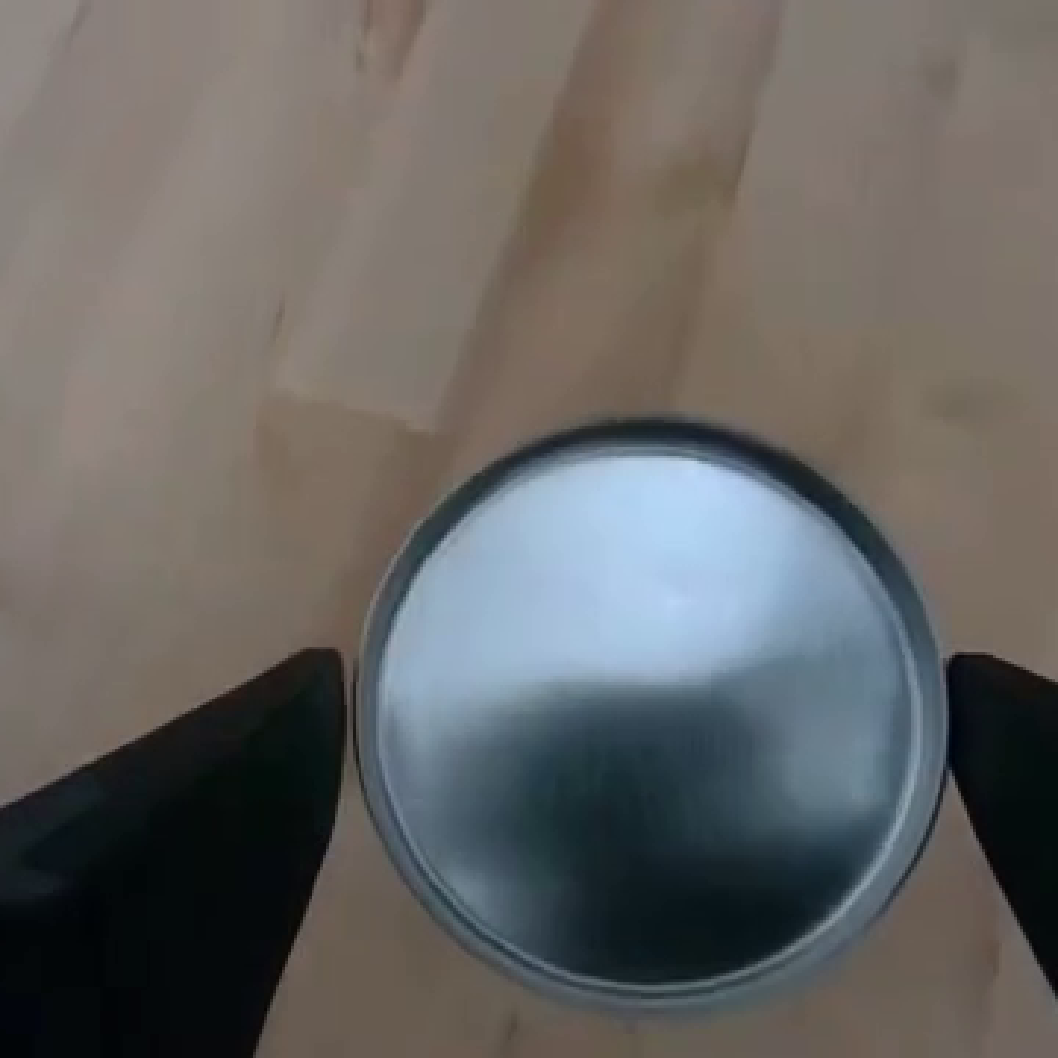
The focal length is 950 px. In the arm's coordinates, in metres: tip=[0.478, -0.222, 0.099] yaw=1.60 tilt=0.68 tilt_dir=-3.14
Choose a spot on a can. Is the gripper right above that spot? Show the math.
Can: at (642, 706)
Going straight down, the gripper lands at: (664, 704)
Gap right in the image ≈ -0.002 m
Gap up in the image ≈ -0.001 m
Image right, in the arm's axes = (cos(yaw), sin(yaw)) = (cos(1.60), sin(1.60)) = (-0.029, 1.000)
Image up, in the arm's axes = (-sin(yaw), cos(yaw)) = (-1.000, -0.029)
Move = gap right · image right + gap up · image up = -0.002 · (-0.029, 1.000) + (-0.001) · (-1.000, -0.029) = (0.001, -0.002) m
Target = tip + move = (0.478, -0.222) + (0.001, -0.002) = (0.479, -0.224) m
Length of the move = √(0.001² + (-0.002)²) = 0.002 m
Lined up (within 0.02 m)? 0.002 < 0.02, so yes
